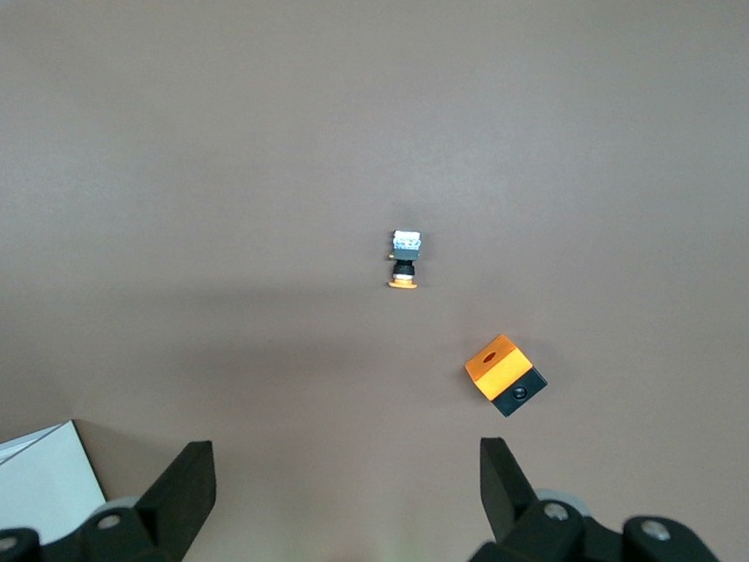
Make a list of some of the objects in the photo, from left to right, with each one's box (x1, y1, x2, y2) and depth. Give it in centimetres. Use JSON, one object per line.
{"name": "white box", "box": [0, 422, 105, 544], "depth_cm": 59.2}
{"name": "small toy figure", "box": [389, 231, 421, 289], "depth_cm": 60.6}
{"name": "orange and black block", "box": [465, 335, 548, 417], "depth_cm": 57.8}

